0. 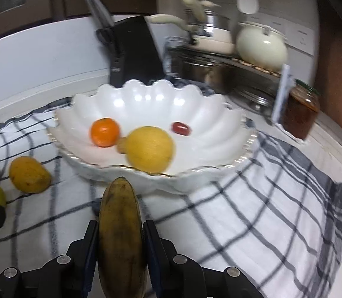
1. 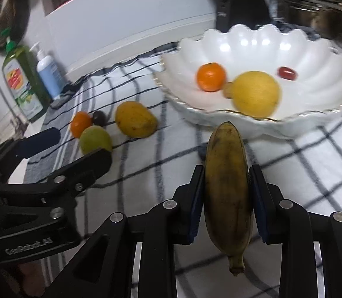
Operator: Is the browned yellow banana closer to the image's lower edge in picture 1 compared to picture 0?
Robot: no
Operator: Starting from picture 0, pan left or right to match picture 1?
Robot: left
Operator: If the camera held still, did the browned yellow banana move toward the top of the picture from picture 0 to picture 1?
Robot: yes
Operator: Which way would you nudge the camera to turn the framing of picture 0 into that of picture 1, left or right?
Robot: left
